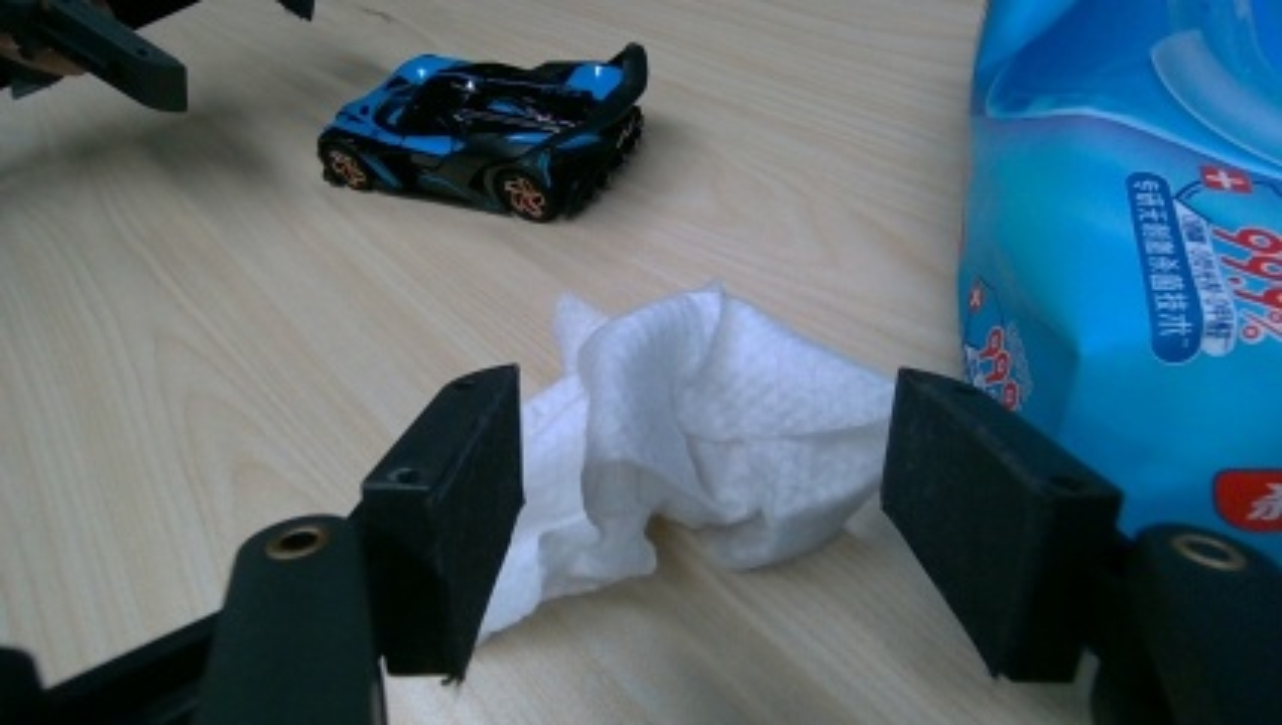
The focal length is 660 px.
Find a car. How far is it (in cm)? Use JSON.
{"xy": [497, 137], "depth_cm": 23.0}
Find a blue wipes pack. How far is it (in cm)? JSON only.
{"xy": [1120, 279], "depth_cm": 10.5}
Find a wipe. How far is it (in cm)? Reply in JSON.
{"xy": [709, 424], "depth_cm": 12.1}
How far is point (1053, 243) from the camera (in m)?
0.12
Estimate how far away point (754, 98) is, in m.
0.27
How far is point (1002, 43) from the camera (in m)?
0.17
